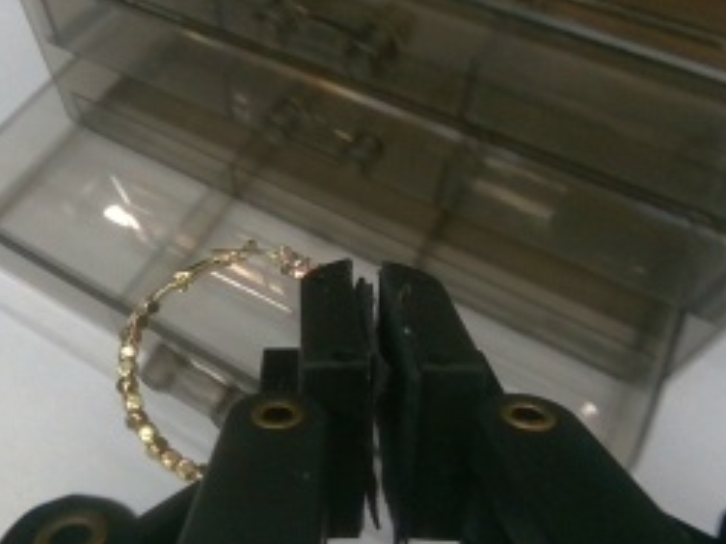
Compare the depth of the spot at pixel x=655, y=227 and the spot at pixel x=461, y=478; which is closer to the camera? the spot at pixel x=461, y=478
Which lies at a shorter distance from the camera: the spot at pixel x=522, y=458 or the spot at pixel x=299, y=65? The spot at pixel x=522, y=458, by the look of it.
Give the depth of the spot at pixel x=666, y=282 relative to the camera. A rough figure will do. Looks like 17 centimeters.
